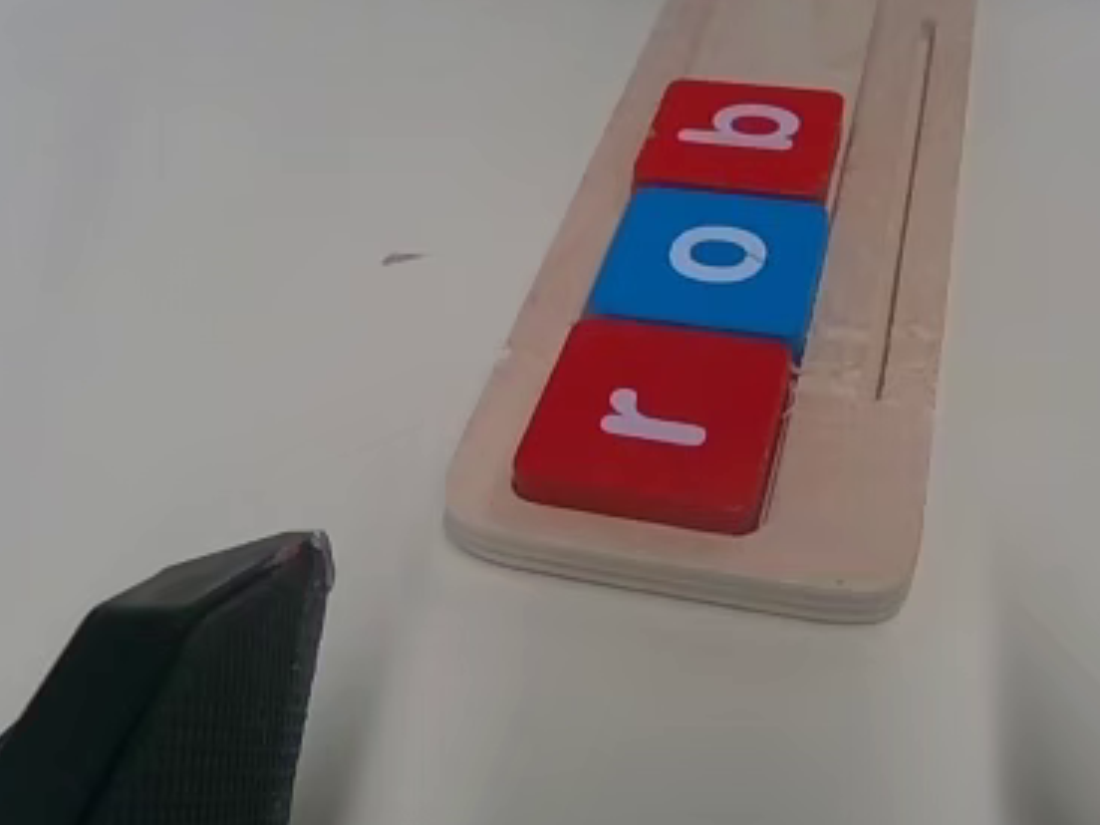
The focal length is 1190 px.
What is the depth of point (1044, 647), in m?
0.138
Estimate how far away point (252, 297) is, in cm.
19.0
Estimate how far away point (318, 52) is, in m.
0.239
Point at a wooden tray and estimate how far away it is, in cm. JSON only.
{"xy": [865, 22], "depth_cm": 22.9}
